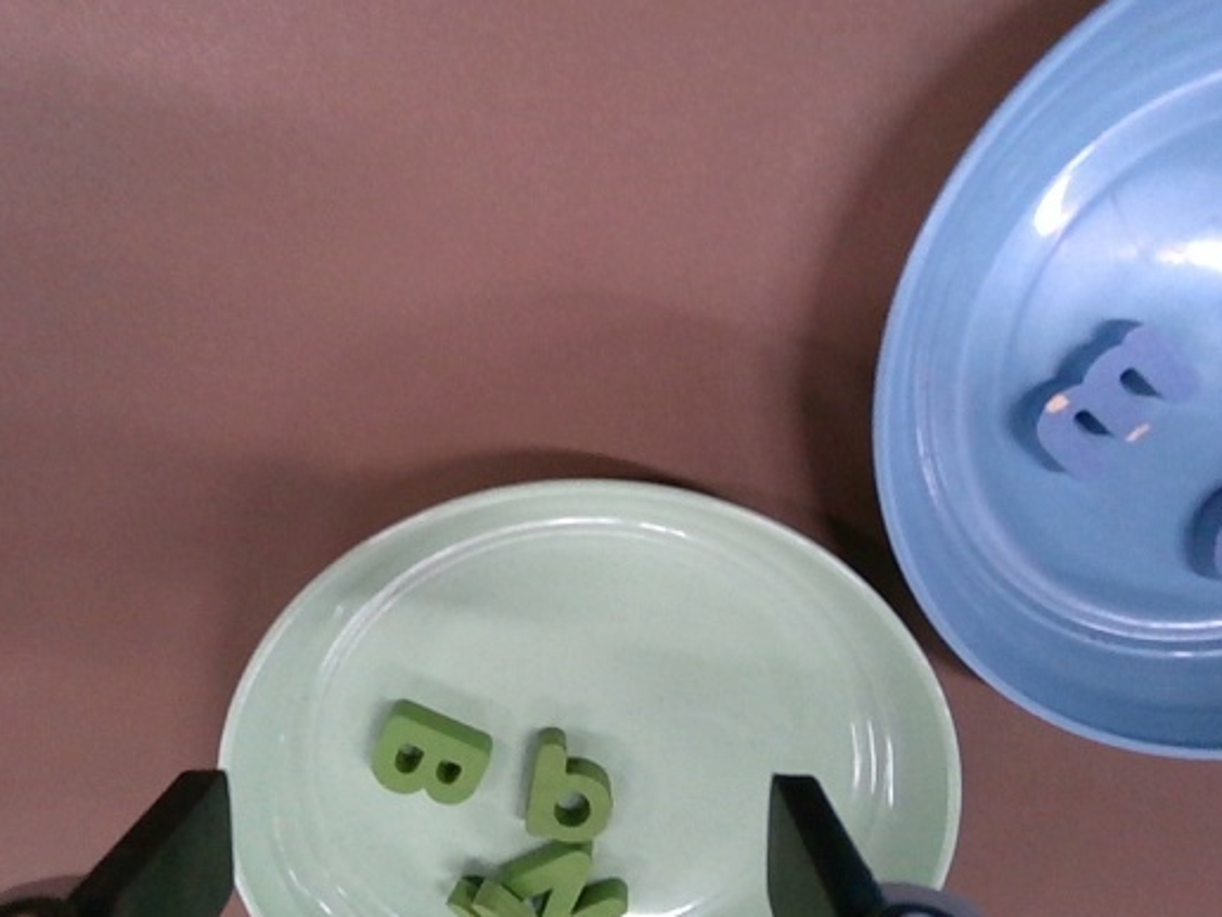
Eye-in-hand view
Locate the plate at (704, 657) first; is the green letter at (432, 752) on its left or right side in the image?
left
Is the 1 centimeter finger gap wide enough to fit the green letter? Return a boolean.
false
